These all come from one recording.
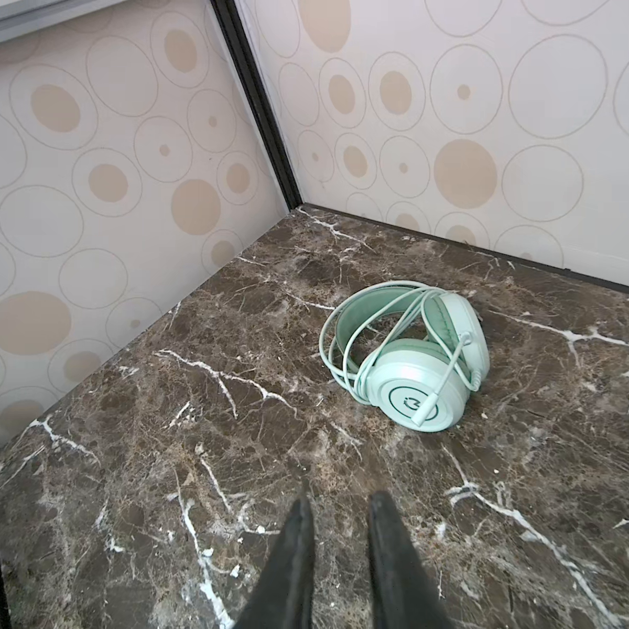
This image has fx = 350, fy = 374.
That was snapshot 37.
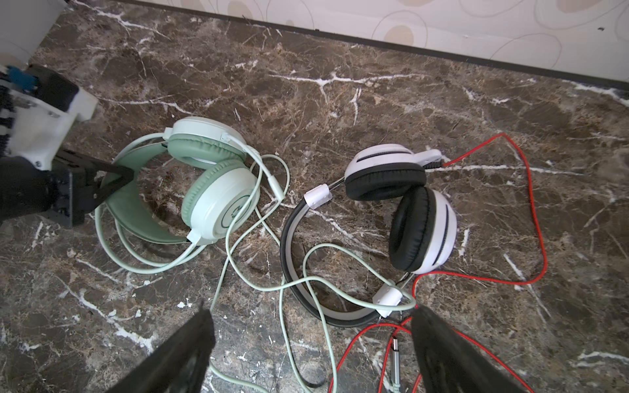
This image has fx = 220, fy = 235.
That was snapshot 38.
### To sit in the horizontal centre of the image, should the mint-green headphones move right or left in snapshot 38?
right

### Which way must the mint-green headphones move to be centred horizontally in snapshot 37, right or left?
left

